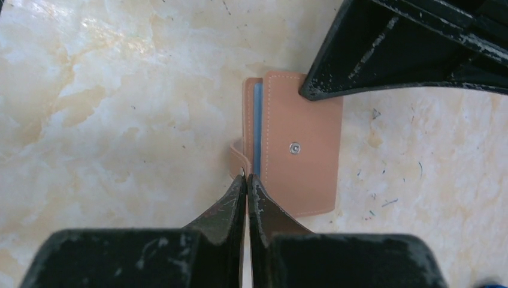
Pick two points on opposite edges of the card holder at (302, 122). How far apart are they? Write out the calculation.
True span ≈ 8.1 cm
Opposite edges: (237, 140), (339, 147)
Apparent span = √((339 − 237)² + (147 − 140)²) = 102 px
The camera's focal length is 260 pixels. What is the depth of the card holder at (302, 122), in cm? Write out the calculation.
Distance from the camera = focal length × true span ÷ apparent span = 260 × 8.1 ÷ 102 = 20.6 cm
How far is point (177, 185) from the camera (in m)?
0.179
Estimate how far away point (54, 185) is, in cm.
14.9
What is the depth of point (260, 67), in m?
0.188
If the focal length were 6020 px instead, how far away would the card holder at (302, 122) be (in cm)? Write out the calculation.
Distance from the camera = focal length × true span ÷ apparent span = 6020 × 8.1 ÷ 102 = 478.1 cm
